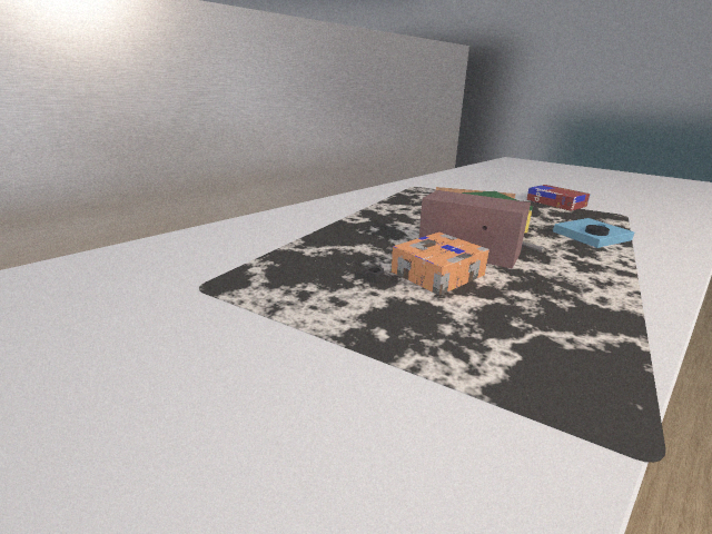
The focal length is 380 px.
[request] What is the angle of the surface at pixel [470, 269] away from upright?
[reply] 0°
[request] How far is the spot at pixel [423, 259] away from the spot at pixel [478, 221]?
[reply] 4.0 inches
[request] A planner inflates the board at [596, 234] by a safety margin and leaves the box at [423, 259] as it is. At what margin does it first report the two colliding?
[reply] 7.6 inches
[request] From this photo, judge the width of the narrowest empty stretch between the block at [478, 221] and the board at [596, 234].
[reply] 4.3 inches
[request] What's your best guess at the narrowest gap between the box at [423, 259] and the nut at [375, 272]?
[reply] 0.5 inches
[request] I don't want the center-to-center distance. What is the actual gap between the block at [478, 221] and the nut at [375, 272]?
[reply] 3.7 inches
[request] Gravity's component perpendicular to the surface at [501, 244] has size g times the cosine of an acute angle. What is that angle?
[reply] 90°
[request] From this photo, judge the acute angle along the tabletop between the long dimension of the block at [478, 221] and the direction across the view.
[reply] 31°
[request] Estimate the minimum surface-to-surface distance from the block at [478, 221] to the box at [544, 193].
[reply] 9.9 inches
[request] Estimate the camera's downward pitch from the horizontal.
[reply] 25°
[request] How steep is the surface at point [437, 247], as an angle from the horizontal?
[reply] 0°
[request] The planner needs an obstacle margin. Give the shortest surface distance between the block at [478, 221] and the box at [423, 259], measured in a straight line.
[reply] 0.4 inches
